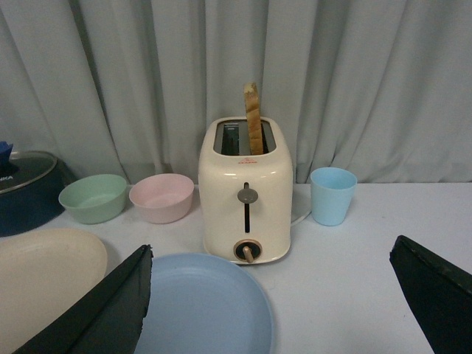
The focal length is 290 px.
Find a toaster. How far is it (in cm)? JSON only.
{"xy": [246, 188], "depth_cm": 34.5}
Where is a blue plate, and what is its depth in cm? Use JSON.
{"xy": [209, 307], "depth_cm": 36.6}
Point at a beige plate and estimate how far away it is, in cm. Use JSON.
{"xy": [51, 267], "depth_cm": 42.5}
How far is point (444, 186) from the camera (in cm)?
61.0
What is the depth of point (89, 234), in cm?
44.9
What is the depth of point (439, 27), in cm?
45.2
